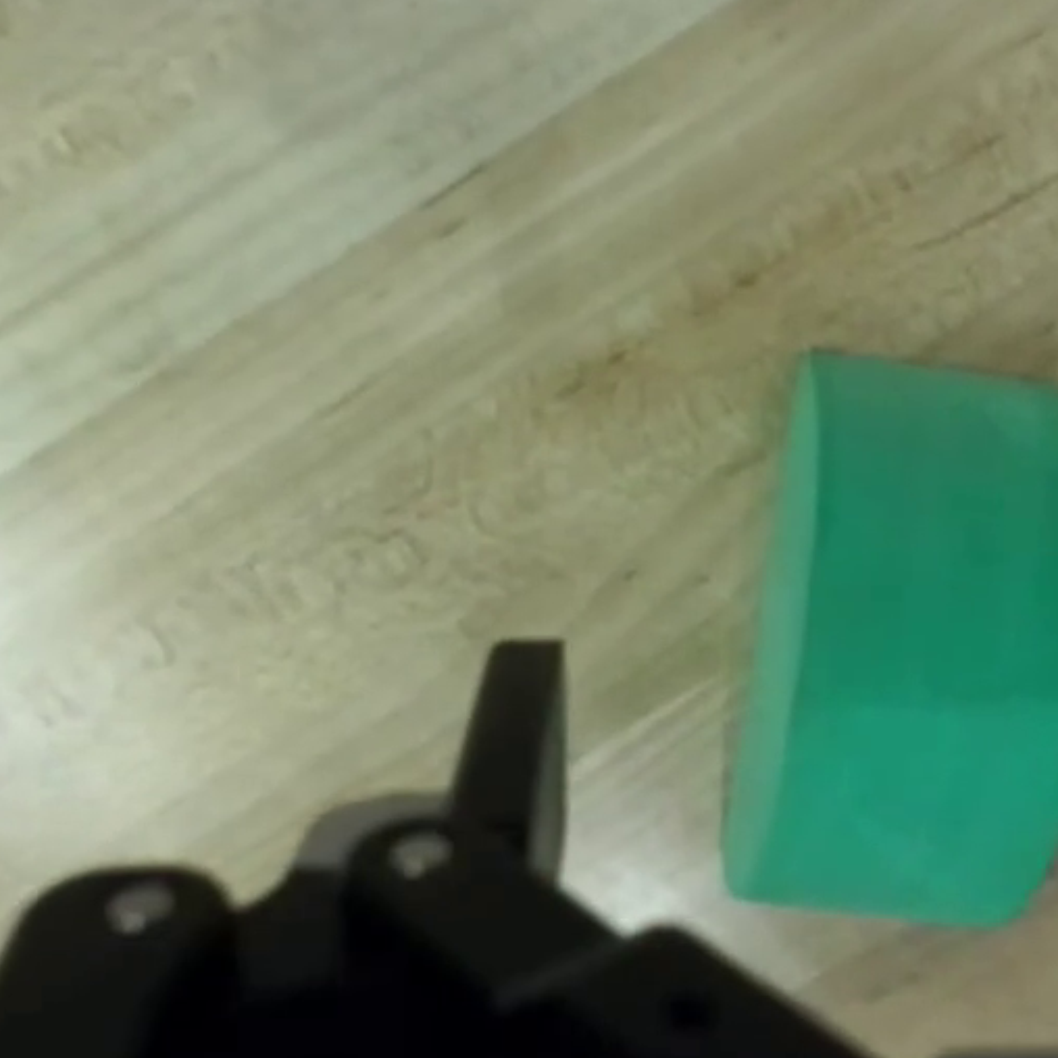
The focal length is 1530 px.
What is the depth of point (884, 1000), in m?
0.251
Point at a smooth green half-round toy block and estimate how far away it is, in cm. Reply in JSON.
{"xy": [938, 650], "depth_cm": 18.4}
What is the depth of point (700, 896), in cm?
25.3
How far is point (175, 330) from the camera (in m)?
0.229
